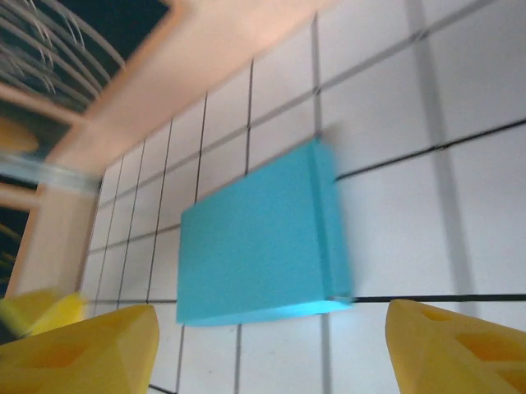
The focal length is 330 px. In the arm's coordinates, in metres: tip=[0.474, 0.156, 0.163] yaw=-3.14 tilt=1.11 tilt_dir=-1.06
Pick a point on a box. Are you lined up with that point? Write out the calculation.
Box: pixel (256, 247)
Where the gripper would land if lowered vertically: (449, 333)
Offset right in the picture ≈ -0.132 m
Offset up in the picture ≈ 0.076 m
Picture right, in the arm's axes = (cos(yaw), sin(yaw)) = (cos(-3.14), sin(-3.14)) = (-1.000, -0.002)
Picture up, in the arm's axes = (-sin(yaw), cos(yaw)) = (0.002, -1.000)
Move = offset right · picture right + offset up · picture up = -0.132 · (-1.000, -0.002) + 0.076 · (0.002, -1.000) = (0.132, -0.076) m
New position = tip + move = (0.474, 0.156) + (0.132, -0.076) = (0.606, 0.080) m
Distance to move = √(0.132² + (-0.076)²) = 0.152 m
Lined up (within 0.02 m)? 0.152 ≥ 0.02, so no
